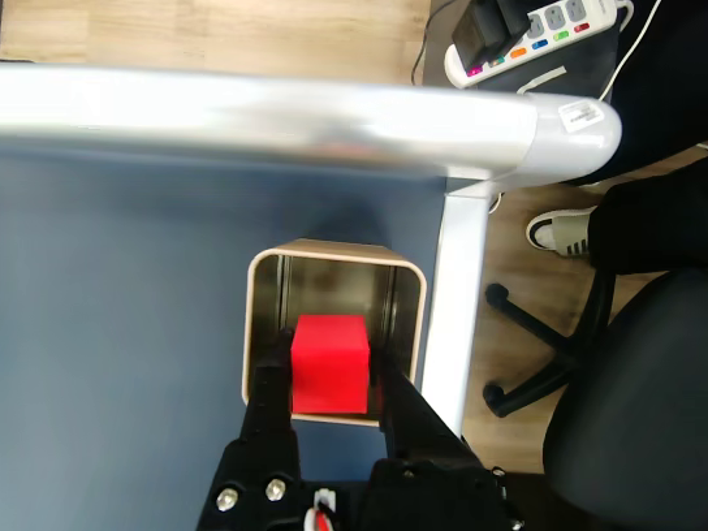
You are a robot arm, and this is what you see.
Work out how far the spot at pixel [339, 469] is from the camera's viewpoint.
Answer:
241 mm
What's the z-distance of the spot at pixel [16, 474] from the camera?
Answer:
230 mm
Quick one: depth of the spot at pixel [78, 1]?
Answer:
823 mm
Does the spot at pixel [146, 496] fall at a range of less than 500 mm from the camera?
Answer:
yes
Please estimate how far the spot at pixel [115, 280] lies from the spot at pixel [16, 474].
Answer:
172 mm
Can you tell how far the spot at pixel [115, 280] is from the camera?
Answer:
232 mm
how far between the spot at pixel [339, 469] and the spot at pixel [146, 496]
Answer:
151 mm
